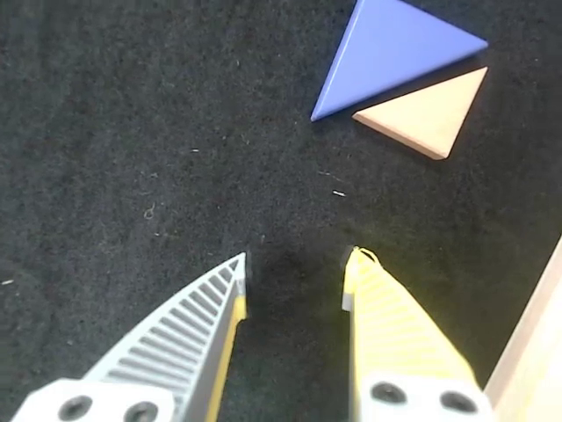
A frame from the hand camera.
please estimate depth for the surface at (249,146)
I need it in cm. 13.9 centimetres, roughly.
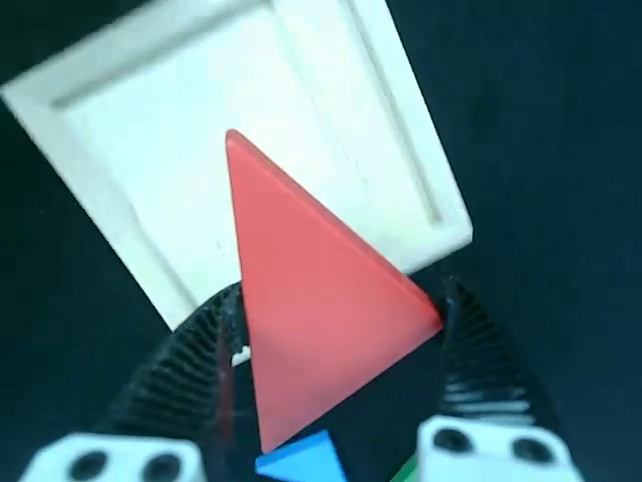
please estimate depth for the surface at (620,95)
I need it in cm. 19.6 centimetres, roughly.
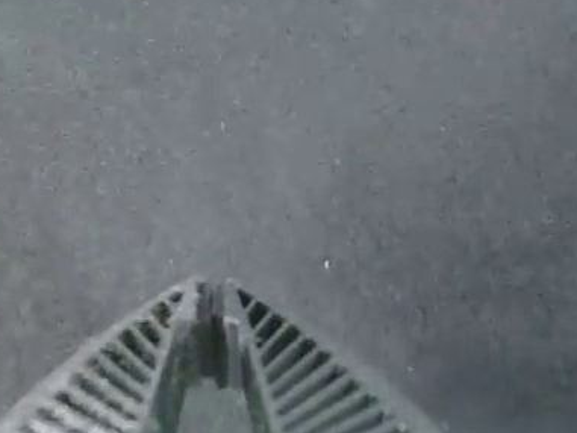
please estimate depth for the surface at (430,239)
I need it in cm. 16.7 centimetres, roughly.
